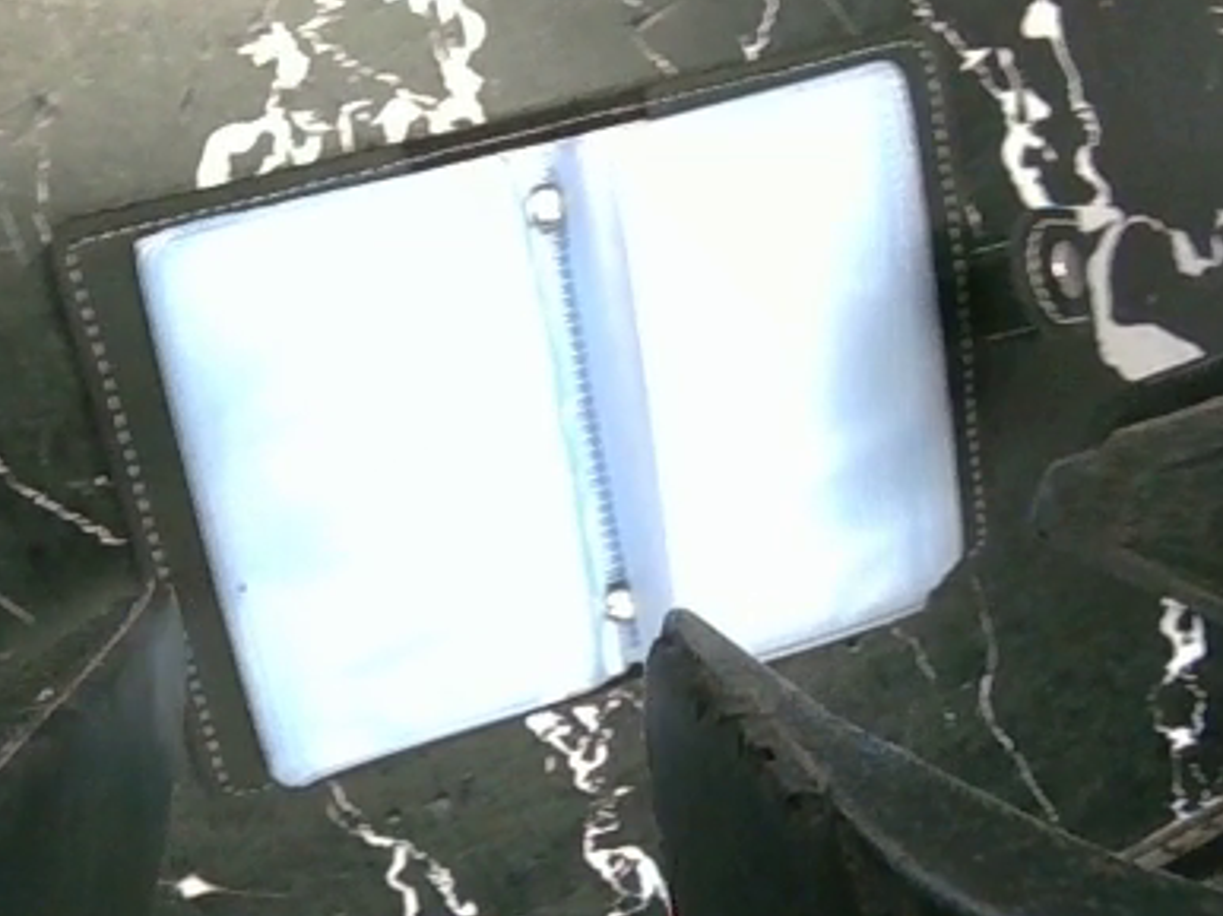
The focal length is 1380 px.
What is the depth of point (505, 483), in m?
0.233
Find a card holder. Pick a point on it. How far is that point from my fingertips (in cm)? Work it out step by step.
Where the fingertips would meet: pixel (403, 626), depth ≈ 14.9 cm
Card holder: pixel (530, 372), depth ≈ 22.9 cm
Forward = object depth − fingertip depth = 22.9 − 14.9 = 8.0 cm
Right of the fingertips ≈ 2.0 cm
Down from the fingertips ≈ -3.3 cm
Total distance = √(forward² + right² + down²) = √(8.0² + 2.0² + (-3.3)²) = 8.9 cm
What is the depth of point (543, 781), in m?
0.258
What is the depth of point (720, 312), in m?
0.233
